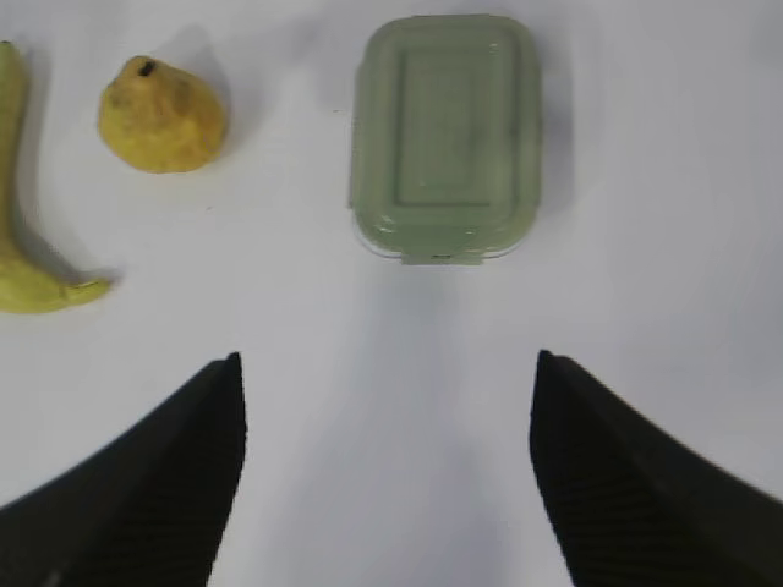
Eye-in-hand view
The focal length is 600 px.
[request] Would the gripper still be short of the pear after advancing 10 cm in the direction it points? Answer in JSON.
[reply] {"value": true}
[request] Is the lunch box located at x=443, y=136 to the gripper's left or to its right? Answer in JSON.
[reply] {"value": "right"}
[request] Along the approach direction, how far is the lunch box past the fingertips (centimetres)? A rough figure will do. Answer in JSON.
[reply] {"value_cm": 24}
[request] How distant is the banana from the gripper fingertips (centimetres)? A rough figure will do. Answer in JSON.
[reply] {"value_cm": 33}
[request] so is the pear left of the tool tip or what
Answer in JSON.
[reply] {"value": true}
